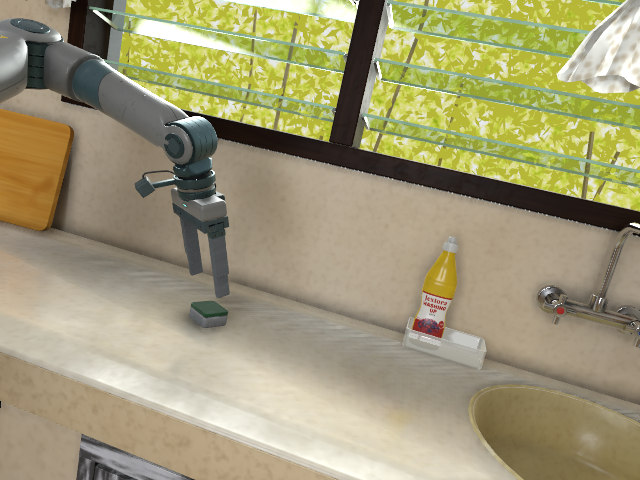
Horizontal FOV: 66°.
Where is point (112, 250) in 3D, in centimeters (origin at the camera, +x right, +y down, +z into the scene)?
(-53.9, 2.7, 127.7)

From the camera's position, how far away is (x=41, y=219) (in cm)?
128.7

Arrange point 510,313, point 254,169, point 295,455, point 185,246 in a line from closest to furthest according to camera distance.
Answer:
point 295,455 < point 185,246 < point 510,313 < point 254,169

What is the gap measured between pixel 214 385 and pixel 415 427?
0.316 meters

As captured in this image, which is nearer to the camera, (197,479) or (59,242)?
(197,479)

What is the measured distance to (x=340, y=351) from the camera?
972 millimetres

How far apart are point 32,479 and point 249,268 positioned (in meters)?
0.619

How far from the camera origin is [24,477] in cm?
75.7

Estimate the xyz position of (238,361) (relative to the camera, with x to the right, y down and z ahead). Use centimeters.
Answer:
(-14.0, 20.8, 84.3)

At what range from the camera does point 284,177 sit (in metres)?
1.169

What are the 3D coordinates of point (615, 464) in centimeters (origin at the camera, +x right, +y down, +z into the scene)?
(57.1, 43.3, 94.9)

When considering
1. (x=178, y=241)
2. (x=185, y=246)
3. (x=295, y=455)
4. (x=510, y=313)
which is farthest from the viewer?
(x=178, y=241)

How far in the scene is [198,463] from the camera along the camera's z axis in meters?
0.665

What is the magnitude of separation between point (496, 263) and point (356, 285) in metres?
0.317

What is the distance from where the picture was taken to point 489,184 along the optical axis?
1.044m

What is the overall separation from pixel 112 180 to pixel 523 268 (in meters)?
1.035

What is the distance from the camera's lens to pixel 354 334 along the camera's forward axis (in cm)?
107.3

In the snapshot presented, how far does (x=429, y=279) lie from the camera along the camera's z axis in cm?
104.7

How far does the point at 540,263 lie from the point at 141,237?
3.197 ft

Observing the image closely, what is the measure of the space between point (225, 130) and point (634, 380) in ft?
3.480

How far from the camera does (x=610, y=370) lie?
1.045m

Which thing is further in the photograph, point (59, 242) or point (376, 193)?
point (59, 242)

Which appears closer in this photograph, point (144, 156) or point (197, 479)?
point (197, 479)
